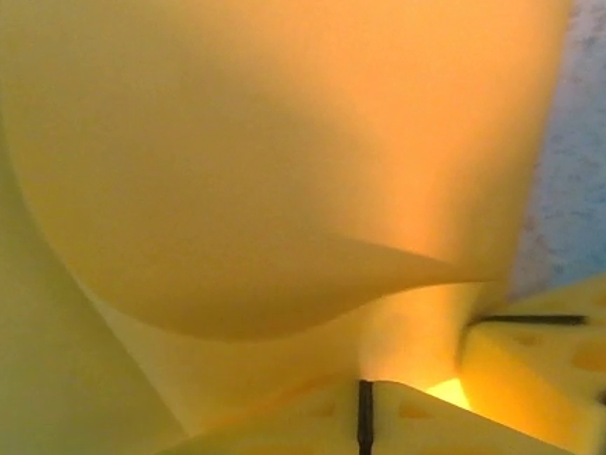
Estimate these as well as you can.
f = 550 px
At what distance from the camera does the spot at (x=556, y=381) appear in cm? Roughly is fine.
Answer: 8 centimetres
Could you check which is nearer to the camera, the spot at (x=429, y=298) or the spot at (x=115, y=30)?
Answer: the spot at (x=115, y=30)
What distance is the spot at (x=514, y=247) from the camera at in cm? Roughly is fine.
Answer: 11 centimetres
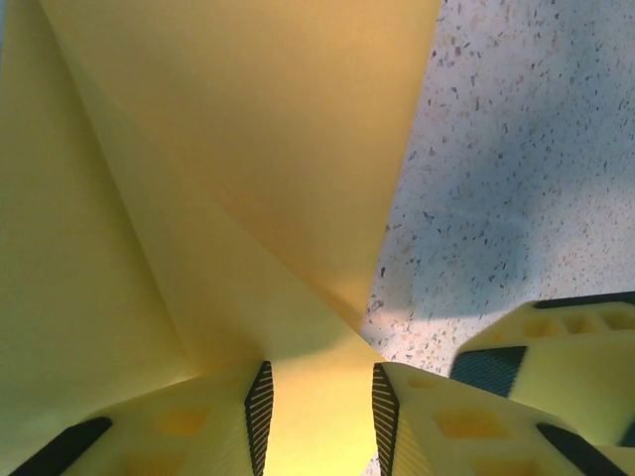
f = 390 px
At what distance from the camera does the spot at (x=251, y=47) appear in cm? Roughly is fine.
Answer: 8 centimetres
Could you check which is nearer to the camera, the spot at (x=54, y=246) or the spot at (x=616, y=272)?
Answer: the spot at (x=54, y=246)
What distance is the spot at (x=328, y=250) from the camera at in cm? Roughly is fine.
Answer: 11 centimetres
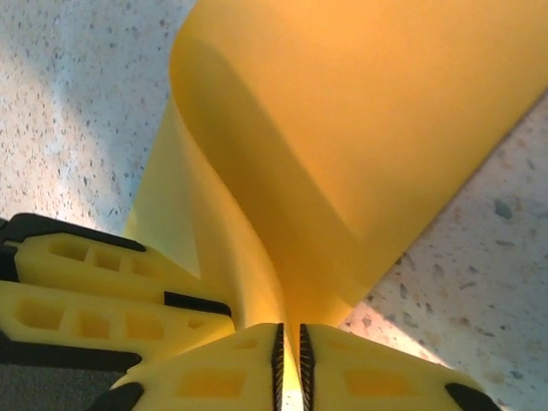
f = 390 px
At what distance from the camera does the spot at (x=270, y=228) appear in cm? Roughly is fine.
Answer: 12 centimetres
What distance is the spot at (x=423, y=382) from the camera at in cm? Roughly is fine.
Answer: 6 centimetres
